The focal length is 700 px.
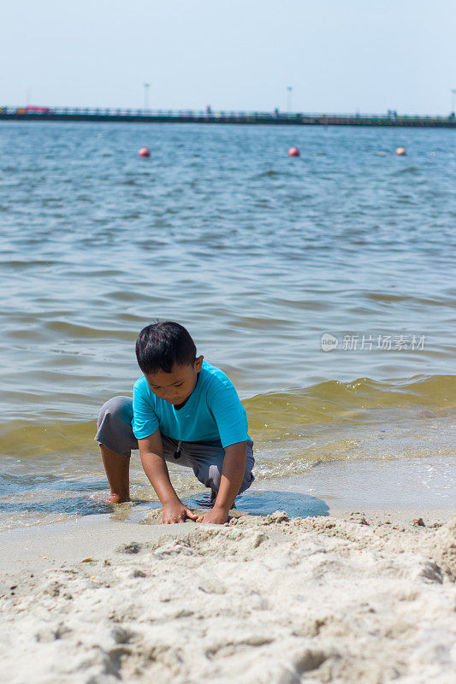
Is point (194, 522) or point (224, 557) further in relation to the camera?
point (194, 522)

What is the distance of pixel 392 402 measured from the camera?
4910 millimetres

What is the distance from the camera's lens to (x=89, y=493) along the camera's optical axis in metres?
3.42

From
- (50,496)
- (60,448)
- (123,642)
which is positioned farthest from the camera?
(60,448)

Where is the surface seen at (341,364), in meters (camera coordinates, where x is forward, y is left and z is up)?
(5.64, -0.91, -0.18)

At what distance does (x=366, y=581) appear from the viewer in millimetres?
1910

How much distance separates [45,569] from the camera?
231 cm

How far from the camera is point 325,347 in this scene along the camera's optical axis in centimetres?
610

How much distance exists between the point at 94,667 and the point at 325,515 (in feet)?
5.20

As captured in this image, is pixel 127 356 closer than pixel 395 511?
No

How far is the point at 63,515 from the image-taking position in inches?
121

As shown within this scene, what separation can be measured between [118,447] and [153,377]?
65 centimetres

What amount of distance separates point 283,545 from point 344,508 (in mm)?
905

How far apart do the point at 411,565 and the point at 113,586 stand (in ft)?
2.82

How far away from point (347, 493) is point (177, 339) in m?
1.28

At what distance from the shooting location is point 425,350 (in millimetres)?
6031

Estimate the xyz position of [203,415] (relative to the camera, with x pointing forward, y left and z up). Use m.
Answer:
(2.93, 0.10, -0.31)

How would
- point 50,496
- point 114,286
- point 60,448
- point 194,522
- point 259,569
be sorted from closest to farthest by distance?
point 259,569 < point 194,522 < point 50,496 < point 60,448 < point 114,286

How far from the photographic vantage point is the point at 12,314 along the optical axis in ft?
21.8

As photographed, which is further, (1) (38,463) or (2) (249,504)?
(1) (38,463)

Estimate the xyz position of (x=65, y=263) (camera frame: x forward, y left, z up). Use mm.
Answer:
(8969, 2079, 1001)

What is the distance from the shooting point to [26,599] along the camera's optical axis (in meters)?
1.97

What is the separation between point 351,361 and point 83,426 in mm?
2368
